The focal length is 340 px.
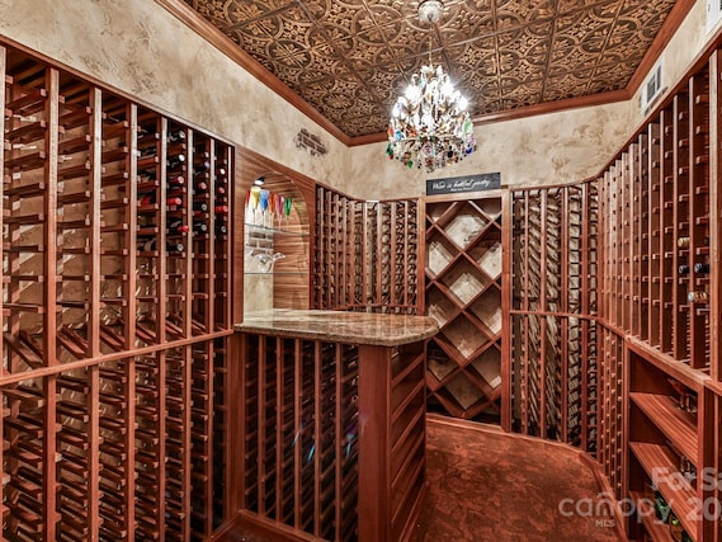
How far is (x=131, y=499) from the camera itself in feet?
4.39

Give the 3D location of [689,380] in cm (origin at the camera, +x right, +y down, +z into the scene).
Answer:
(109, 36, 108)

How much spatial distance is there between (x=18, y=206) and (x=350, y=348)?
1.44m

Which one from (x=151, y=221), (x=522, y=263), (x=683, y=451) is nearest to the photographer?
(x=683, y=451)

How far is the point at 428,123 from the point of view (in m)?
1.91

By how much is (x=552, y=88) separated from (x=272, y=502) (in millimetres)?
3476

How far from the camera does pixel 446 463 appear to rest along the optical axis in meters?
2.35

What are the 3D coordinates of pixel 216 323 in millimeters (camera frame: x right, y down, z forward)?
(-719, 261, 1752)

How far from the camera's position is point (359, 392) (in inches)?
57.3

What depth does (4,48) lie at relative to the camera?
1.00m

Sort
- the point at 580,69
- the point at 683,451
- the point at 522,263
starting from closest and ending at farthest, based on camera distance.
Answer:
the point at 683,451
the point at 580,69
the point at 522,263

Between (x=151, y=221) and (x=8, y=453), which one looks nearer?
(x=8, y=453)

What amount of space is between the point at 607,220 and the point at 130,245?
8.51 feet

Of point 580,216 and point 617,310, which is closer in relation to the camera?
point 617,310

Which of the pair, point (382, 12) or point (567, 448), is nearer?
point (382, 12)

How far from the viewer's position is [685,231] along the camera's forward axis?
123cm

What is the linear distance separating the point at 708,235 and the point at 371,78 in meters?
2.34

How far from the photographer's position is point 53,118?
3.64 ft

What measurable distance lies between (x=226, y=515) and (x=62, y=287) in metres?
1.29

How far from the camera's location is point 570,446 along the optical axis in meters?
2.51

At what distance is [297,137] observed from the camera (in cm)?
304

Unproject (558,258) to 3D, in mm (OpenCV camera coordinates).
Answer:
(1598, -102, 2672)

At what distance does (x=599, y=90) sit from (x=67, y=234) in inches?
145
